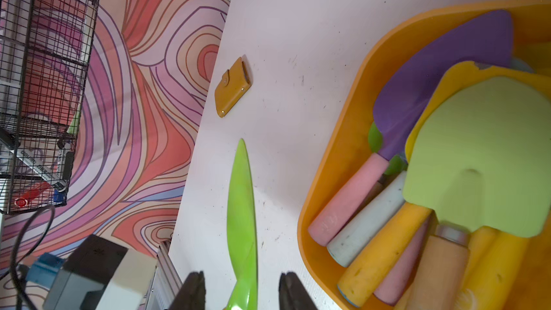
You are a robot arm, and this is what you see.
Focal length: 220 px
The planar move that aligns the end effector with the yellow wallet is 3 centimeters left and 1 centimeter up.
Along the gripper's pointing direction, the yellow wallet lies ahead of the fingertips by 43 centimeters.
